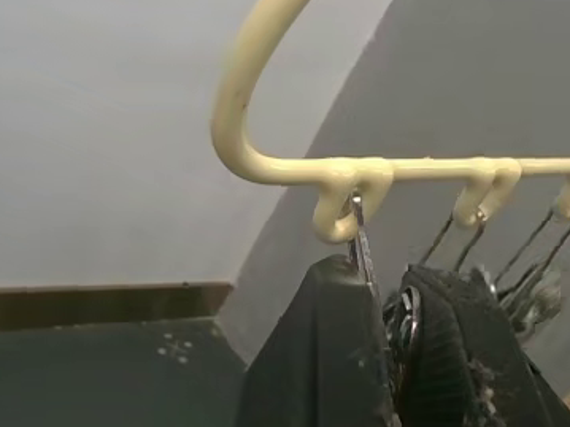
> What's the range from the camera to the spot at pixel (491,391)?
6.6 cm
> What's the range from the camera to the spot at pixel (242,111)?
9.5 cm
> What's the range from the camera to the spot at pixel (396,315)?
9.0 cm
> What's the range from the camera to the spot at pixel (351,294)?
7.9 cm
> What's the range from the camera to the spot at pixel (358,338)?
7.1 cm
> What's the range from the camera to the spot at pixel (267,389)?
7.0 cm
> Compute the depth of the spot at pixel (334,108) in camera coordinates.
104.3 cm
